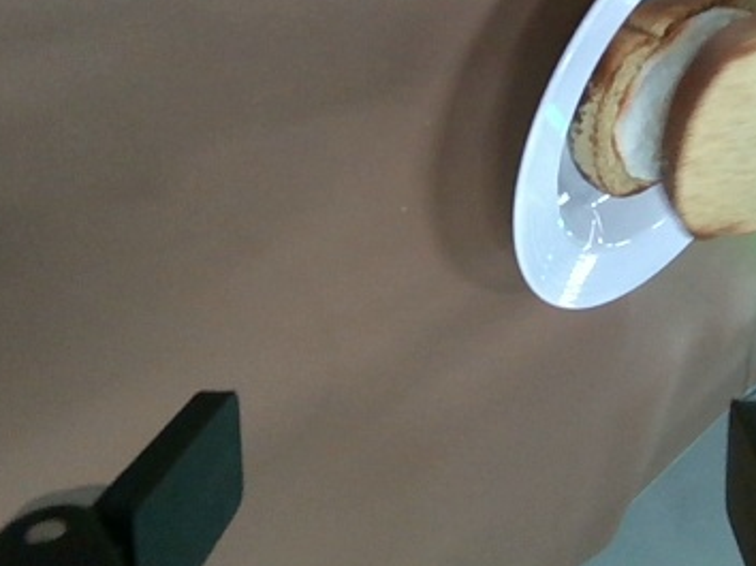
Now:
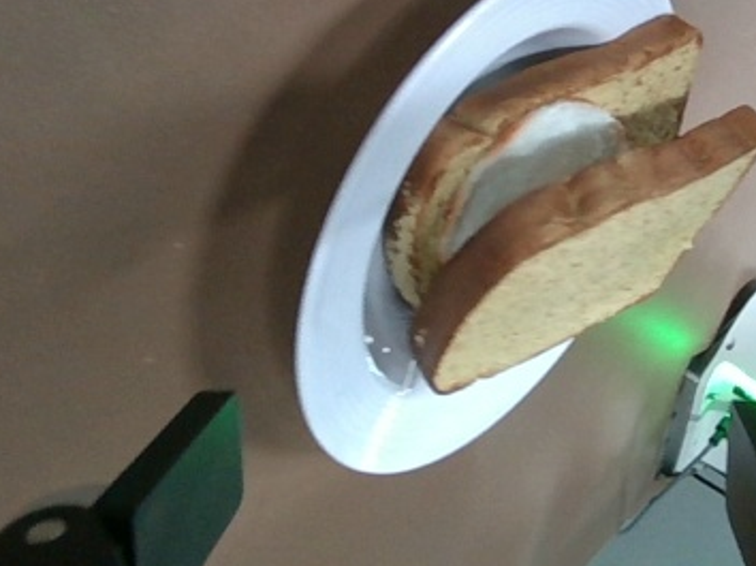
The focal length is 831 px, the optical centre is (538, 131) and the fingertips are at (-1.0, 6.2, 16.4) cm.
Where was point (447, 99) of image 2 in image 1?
[630, 5]
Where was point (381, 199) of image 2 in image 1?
[577, 87]
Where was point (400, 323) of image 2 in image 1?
[583, 191]
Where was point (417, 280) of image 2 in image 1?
[595, 155]
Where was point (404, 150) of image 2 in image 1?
[597, 49]
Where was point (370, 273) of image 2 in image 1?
[563, 152]
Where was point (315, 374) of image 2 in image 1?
[524, 223]
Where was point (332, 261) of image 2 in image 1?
[543, 130]
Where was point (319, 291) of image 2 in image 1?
[533, 154]
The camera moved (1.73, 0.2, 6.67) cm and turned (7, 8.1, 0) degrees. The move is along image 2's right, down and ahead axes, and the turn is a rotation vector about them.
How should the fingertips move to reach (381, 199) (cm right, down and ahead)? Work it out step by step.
Match in image 1: (577, 87)
Lens distortion: small
Without the rotation = (577, 87) rotated by (-7, -8.1, 0) degrees = (459, 189)
Shift in x = 459 - 381 = 78 px
Pixels from centre = 459 - 538 = -79 px
Depth = (focal length * move right - pixels from centre * move ahead) / shift = (831 * 1.73 - (-79) * 6.67) / 78 = (1437.63 - (-526.93)) / 78 = 1964.56 / 78 = 25.2 cm
Right of the camera = (x - centre x) * depth / focal length = (381 - 538) * 25.2 / 831 = -4.8 cm
Down from the camera = (y - centre y) * depth / focal length = (199 - 131) * 25.2 / 831 = 2.1 cm
From the fingertips = (right, down, depth) - fingertips = (-4.8, 2.1, 25.2) - (-1.0, 6.2, 16.4) = (-3.8, -4.1, 8.8) cm
If I closed now, would that point be between the fingertips? no
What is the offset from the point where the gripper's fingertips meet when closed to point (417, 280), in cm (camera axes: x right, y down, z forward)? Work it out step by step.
Match in image 1: (595, 155)
Lens distortion: small
Without the rotation = (595, 155) rotated by (-7, -8.1, 0) degrees = (477, 258)
Shift in x = 477 - 417 = 60 px
Pixels from centre = 477 - 538 = -61 px
Depth = (focal length * move right - pixels from centre * move ahead) / shift = (831 * 1.73 - (-61) * 6.67) / 60 = (1437.63 - (-406.87)) / 60 = 1844.5 / 60 = 30.7 cm
Right of the camera = (x - centre x) * depth / focal length = (417 - 538) * 30.7 / 831 = -4.5 cm
Down from the camera = (y - centre y) * depth / focal length = (280 - 131) * 30.7 / 831 = 5.5 cm
From the fingertips = (right, down, depth) - fingertips = (-4.5, 5.5, 30.7) - (-1.0, 6.2, 16.4) = (-3.5, -0.7, 14.3) cm
If I closed now, would that point be between the fingertips? no
